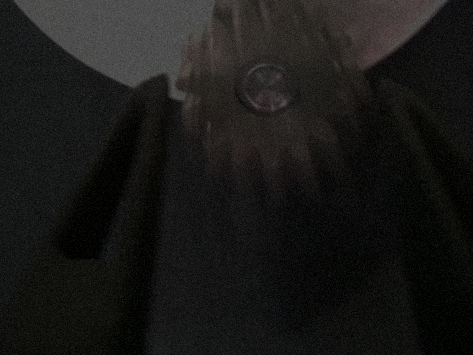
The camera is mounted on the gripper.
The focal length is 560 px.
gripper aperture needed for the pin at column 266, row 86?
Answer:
0.5 inches
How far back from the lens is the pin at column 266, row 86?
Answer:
Around 4.4 inches.
